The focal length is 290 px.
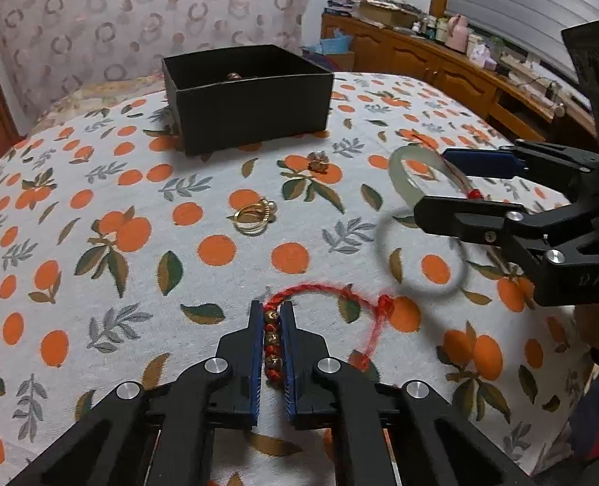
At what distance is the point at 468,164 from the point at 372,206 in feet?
0.245

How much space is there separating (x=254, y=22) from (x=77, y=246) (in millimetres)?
2172

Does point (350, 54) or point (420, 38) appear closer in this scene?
point (420, 38)

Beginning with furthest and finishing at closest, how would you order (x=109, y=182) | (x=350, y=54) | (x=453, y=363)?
(x=350, y=54), (x=109, y=182), (x=453, y=363)

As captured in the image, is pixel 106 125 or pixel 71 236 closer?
pixel 71 236

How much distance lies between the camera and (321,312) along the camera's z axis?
13.5cm

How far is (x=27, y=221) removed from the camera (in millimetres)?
145

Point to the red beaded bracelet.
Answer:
(273,348)

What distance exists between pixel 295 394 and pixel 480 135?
0.394m

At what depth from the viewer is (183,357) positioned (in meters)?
0.112

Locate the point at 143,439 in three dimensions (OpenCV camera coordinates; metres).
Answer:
(-0.039, 0.052, 0.053)

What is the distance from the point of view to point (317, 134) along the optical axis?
0.793ft

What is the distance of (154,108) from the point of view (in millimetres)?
262

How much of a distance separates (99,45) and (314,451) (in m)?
2.194

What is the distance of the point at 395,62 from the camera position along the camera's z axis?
4.597 ft

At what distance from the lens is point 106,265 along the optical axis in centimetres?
13.5

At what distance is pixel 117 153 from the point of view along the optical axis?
0.667 feet

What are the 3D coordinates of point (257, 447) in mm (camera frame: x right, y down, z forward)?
(-15, 82, 92)
